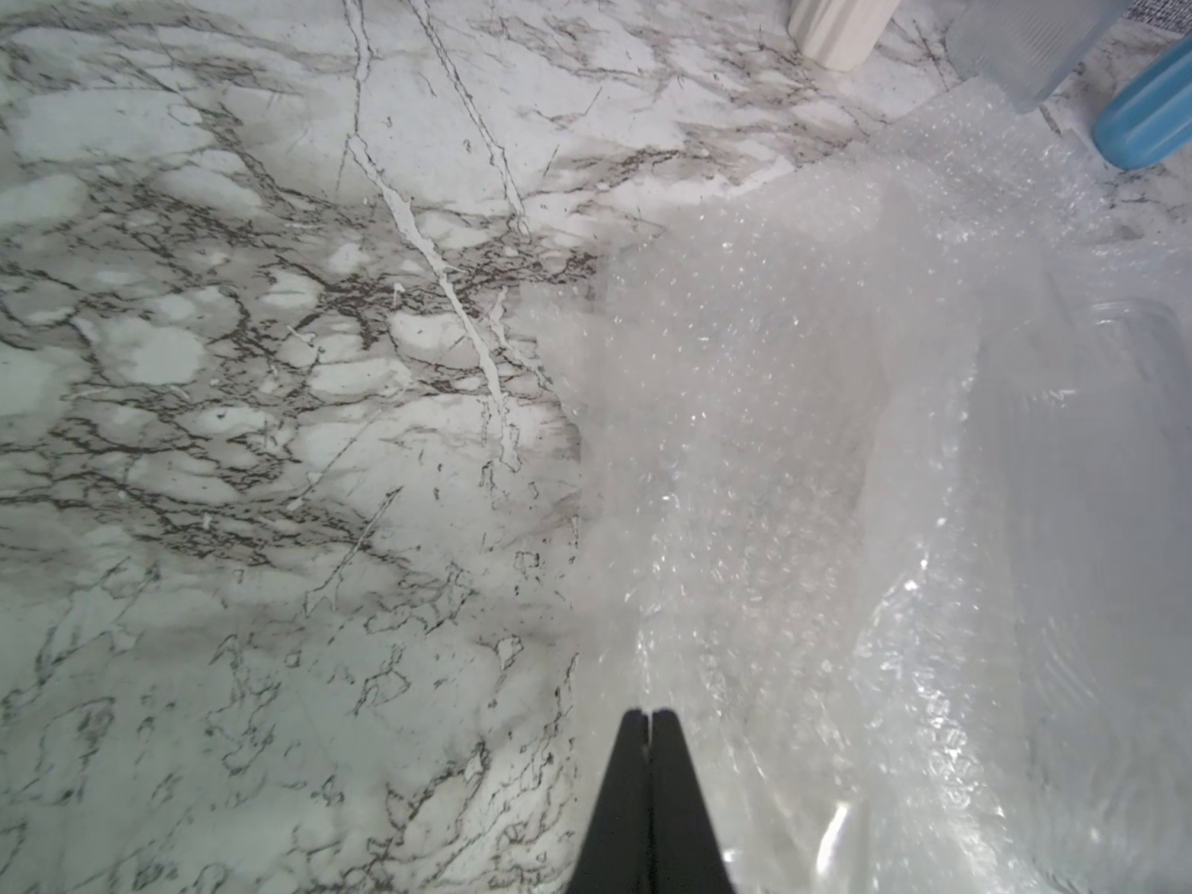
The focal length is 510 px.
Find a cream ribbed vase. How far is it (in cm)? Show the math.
Position in the image: (833, 30)
Edges: (788, 24), (886, 24)
Size in the image = 886 - 788 = 98 px
Physical size ≈ 5.6 cm
Depth = focal length * physical size / size in the image = 510 * 5.6 / 98 = 29.1 cm
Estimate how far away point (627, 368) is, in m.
0.216
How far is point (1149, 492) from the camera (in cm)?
27.5
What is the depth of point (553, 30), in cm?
26.9
